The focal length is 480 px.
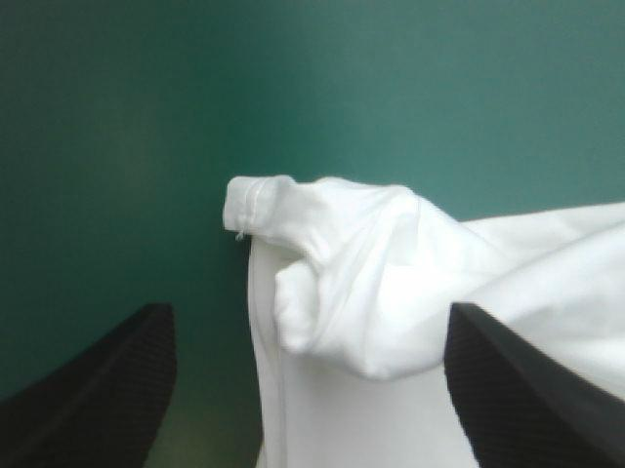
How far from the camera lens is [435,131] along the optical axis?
0.21 metres

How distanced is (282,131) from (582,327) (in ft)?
0.47

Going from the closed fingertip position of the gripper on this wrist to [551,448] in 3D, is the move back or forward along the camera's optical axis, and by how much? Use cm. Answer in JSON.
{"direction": "back", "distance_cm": 4.7}

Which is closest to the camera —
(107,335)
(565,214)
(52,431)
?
(52,431)

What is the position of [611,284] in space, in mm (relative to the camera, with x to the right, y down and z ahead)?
(110, 27, 177)

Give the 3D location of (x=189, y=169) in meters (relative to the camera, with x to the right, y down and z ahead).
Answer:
(-0.054, -0.019, 0.219)

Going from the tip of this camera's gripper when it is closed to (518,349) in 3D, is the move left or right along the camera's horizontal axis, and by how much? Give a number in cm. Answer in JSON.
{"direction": "right", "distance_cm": 3.8}

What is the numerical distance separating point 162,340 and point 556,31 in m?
0.20

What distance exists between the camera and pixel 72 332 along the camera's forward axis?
0.21 metres

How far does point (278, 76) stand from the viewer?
223 millimetres

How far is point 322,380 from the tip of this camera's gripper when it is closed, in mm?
81

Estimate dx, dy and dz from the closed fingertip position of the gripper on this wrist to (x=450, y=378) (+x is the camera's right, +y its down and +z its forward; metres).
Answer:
(0.032, 0.009, -0.004)

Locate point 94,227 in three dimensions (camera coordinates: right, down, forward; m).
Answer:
(-0.097, 0.008, 0.220)

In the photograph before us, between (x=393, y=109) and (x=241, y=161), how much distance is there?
7.1 centimetres

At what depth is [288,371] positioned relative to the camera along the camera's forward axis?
19.5 centimetres

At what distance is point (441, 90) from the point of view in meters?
0.21

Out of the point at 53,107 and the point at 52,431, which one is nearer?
the point at 52,431

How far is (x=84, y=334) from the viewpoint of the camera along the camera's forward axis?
0.21 metres

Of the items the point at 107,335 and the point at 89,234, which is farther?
the point at 89,234

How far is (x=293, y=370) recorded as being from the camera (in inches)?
7.66

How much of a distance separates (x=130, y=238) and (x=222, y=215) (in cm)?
4.2

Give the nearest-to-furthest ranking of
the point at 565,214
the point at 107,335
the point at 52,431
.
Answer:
the point at 52,431, the point at 107,335, the point at 565,214

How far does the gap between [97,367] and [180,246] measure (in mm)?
130

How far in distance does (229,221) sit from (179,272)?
0.106 ft

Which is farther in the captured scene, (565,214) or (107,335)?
(565,214)

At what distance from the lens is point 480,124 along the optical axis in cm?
20.4

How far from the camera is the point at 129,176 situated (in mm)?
224
